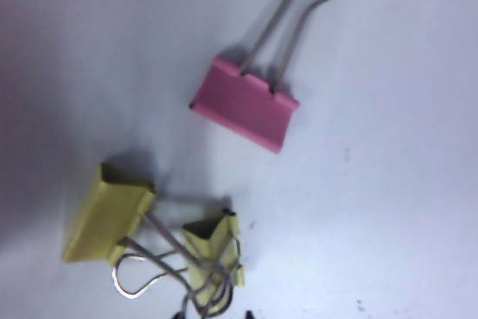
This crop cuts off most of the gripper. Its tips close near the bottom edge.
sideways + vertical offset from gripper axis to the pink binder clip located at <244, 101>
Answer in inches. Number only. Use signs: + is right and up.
0.2, 1.6

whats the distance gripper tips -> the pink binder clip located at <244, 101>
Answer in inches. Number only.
2.1

